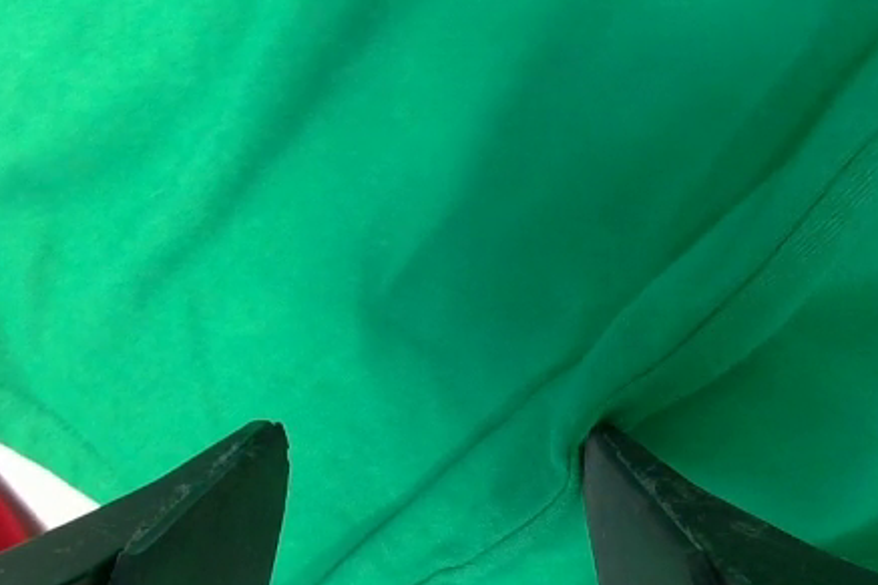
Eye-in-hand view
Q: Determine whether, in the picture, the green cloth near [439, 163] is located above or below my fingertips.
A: above
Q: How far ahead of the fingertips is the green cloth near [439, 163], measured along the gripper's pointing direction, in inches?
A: 1.4
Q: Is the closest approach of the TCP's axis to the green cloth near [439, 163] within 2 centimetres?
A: no
